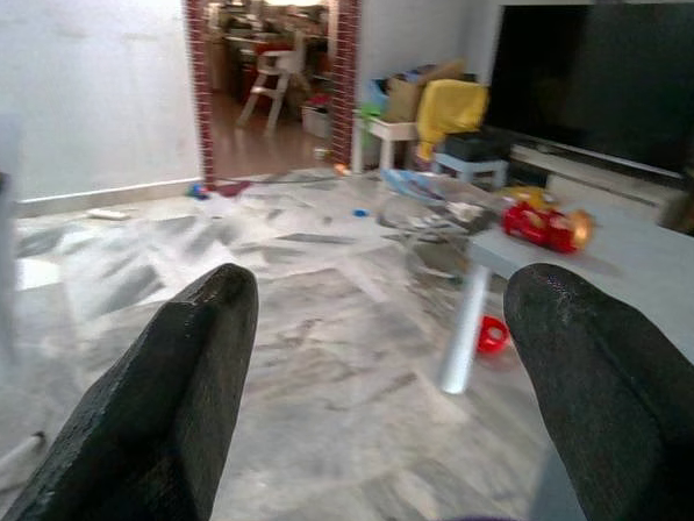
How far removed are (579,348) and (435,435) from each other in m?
1.142

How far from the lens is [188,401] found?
0.062 meters

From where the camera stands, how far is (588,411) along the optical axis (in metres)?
0.073

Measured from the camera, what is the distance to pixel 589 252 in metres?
1.023

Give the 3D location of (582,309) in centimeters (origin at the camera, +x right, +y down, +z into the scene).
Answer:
(3.8, 0.8, 7.6)

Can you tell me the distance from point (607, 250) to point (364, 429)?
2.262 feet

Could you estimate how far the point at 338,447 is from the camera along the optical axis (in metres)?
1.093

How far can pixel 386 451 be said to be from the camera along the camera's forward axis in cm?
108.5

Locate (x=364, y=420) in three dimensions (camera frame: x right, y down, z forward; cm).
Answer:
(4.2, 39.2, 116.1)

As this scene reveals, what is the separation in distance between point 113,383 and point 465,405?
1.250 meters

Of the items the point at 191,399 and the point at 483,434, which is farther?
the point at 483,434

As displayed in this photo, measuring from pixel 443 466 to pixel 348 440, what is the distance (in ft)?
0.730

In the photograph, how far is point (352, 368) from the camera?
1320 mm

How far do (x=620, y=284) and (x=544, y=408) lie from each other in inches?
37.71

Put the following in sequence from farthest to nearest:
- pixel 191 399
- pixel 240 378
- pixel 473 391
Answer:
1. pixel 473 391
2. pixel 240 378
3. pixel 191 399

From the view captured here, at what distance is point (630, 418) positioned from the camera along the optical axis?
64mm

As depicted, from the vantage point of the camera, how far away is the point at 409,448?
1.095 m

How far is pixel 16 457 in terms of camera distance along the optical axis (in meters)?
1.014

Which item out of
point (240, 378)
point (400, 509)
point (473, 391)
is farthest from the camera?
point (473, 391)

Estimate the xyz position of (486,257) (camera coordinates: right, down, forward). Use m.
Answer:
(0.307, -0.007, 1.037)

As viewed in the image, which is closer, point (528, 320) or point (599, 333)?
point (599, 333)

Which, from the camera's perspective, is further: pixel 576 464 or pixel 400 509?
pixel 400 509

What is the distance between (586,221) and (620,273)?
123mm
